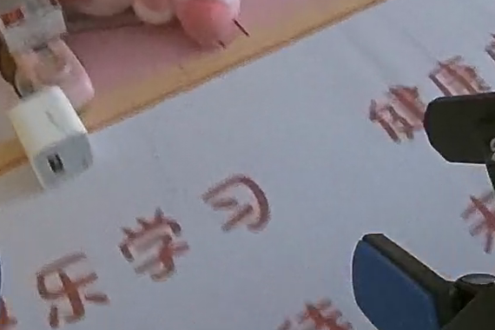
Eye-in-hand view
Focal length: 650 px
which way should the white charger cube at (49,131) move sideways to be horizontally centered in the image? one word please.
right
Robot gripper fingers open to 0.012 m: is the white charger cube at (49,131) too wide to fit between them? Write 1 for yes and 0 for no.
1
